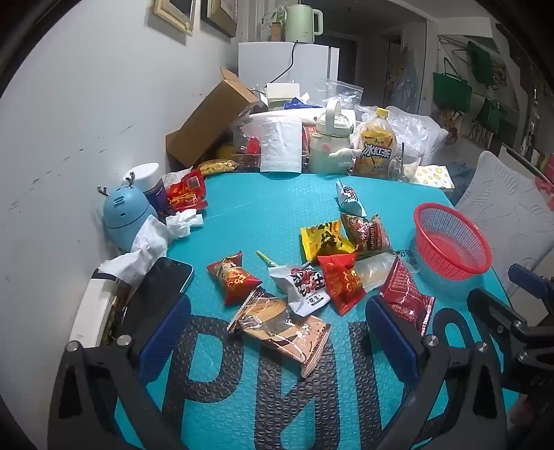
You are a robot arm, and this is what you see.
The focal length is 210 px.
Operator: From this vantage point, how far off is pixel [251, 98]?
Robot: Estimated at 47.0 centimetres.
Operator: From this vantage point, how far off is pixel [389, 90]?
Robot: Estimated at 173.3 centimetres.
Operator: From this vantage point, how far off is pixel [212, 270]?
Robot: Estimated at 26.4 centimetres.
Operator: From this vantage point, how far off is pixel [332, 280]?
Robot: Estimated at 24.7 centimetres.
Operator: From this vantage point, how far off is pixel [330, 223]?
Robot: Estimated at 30.9 centimetres.
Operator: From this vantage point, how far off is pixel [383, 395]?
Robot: Estimated at 15.5 centimetres.
